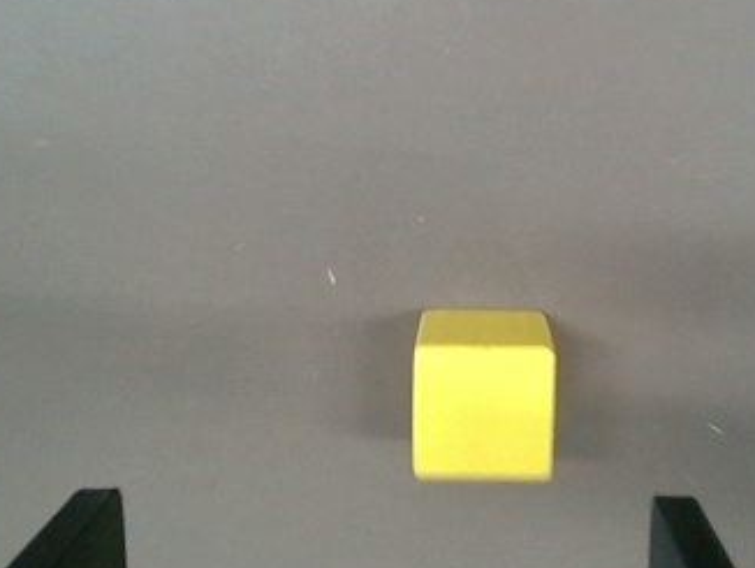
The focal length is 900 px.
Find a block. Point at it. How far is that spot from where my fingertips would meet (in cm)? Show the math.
Where the fingertips would meet: at (396, 518), depth ≈ 16.4 cm
Block: at (482, 362), depth ≈ 30.9 cm
Ahead = object depth − fingertip depth = 30.9 − 16.4 = 14.5 cm
Right of the fingertips ≈ 2.0 cm
Down from the fingertips ≈ -0.1 cm
Total distance = √(ahead² + right² + down²) = √(14.5² + 2.0² + (-0.1)²) = 14.6 cm
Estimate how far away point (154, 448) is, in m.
0.375
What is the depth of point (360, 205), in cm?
35.3
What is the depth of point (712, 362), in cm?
35.5
